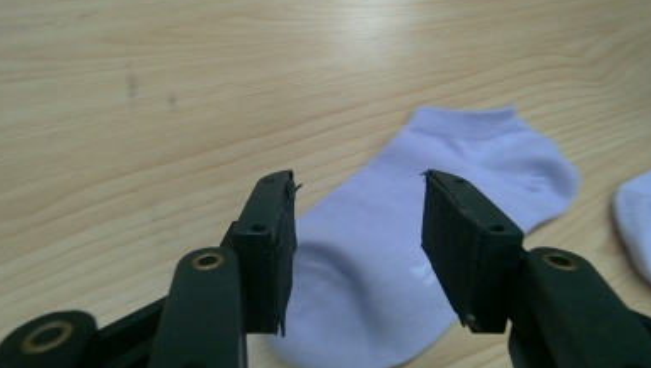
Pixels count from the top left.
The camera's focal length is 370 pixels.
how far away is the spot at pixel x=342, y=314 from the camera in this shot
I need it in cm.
15.5 cm or so.
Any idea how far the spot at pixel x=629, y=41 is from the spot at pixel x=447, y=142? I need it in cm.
21.0 cm
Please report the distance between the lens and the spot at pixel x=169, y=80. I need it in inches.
Its depth is about 8.6 in.
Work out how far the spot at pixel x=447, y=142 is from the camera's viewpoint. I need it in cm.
That's 20.7 cm.
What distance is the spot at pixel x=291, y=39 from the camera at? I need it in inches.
Approximately 9.8 in.
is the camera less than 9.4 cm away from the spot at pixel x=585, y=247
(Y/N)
N.
